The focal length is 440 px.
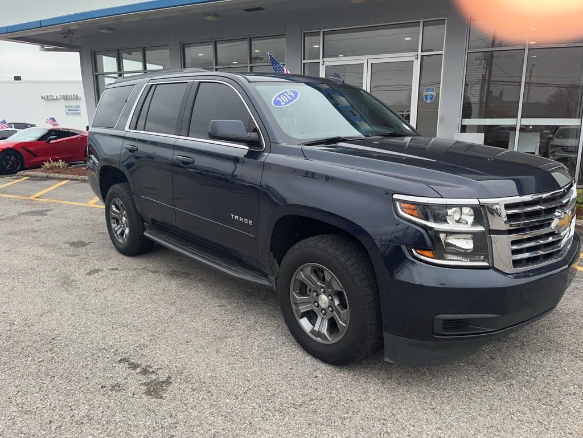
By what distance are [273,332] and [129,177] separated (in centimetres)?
246

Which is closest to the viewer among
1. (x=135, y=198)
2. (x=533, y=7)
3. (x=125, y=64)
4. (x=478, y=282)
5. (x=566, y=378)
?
(x=478, y=282)

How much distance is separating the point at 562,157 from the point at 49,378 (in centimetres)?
947

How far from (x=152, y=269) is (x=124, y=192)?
904 mm

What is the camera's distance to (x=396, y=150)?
2990 millimetres

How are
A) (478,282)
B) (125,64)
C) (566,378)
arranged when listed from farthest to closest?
1. (125,64)
2. (566,378)
3. (478,282)

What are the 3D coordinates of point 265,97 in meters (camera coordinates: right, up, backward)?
(-0.21, 0.96, -3.46)

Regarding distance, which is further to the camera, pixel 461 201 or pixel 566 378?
pixel 566 378

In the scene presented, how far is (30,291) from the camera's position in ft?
13.9

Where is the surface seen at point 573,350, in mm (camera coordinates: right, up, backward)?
(1998, -929, -3111)

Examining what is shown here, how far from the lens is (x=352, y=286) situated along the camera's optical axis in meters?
2.61

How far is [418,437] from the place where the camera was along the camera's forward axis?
7.53ft

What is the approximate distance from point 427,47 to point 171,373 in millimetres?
8808

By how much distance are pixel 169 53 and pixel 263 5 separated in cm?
425

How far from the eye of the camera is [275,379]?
281cm

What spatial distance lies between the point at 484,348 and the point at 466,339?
0.89 m

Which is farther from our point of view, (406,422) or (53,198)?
(53,198)

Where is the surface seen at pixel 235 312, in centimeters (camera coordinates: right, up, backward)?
(-48, -80, -379)

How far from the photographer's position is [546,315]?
8.70 ft

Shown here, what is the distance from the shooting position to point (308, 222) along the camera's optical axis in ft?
10.1

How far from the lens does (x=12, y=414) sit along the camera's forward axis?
2.47 m

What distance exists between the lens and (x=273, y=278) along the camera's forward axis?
131 inches
